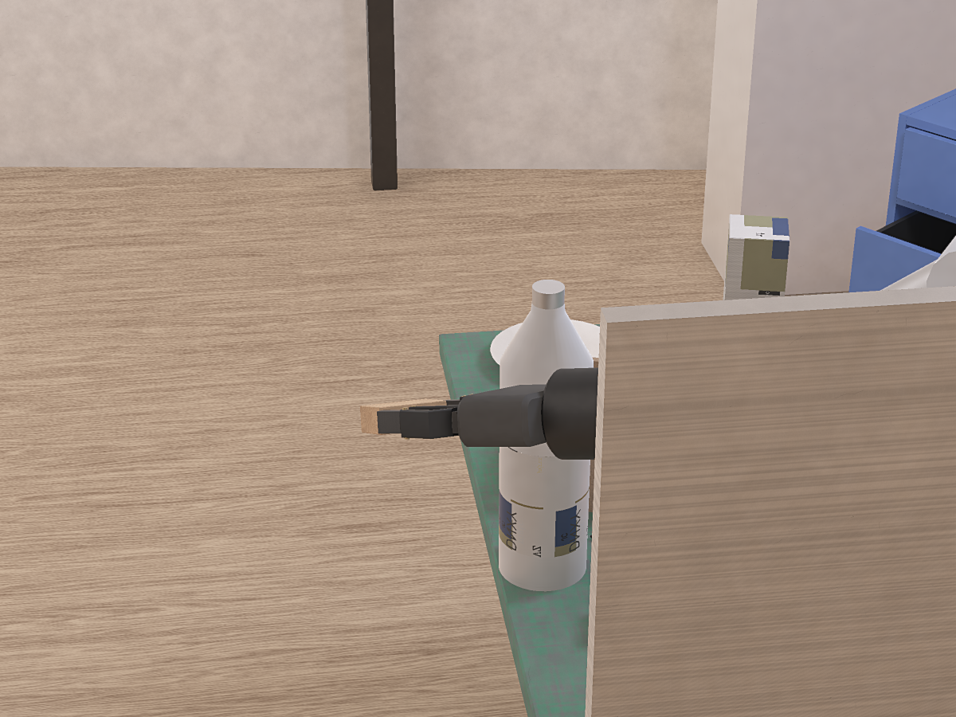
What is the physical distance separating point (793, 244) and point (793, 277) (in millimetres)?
78

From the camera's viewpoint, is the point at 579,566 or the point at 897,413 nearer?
the point at 897,413

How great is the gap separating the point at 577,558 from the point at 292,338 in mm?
1882

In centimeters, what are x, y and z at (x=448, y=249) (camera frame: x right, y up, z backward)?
(-6.6, 24.2, -389.9)

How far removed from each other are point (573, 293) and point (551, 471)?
6.800 feet

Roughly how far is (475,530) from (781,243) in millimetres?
1090

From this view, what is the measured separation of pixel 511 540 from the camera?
1.707 m

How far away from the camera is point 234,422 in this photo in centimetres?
323.8

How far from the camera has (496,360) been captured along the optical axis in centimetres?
209.4

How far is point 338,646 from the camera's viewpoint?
2655 millimetres

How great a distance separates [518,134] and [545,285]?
2.699 m

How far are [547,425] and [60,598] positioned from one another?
5.127ft

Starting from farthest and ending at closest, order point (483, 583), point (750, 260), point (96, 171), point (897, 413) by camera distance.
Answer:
1. point (96, 171)
2. point (483, 583)
3. point (750, 260)
4. point (897, 413)

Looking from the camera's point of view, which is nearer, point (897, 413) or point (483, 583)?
point (897, 413)

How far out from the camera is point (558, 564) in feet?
5.602

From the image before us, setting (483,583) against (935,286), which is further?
(483,583)

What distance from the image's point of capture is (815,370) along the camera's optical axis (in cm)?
109.0

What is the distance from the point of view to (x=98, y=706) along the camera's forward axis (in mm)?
2533

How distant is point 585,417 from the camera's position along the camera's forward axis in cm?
139.1

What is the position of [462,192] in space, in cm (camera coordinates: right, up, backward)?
(-3.7, 39.6, -418.3)

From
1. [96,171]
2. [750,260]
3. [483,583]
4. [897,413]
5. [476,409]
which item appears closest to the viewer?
[897,413]

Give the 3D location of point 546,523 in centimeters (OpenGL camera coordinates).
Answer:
(6.5, -15.8, -168.2)

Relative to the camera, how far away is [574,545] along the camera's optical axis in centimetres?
170.7
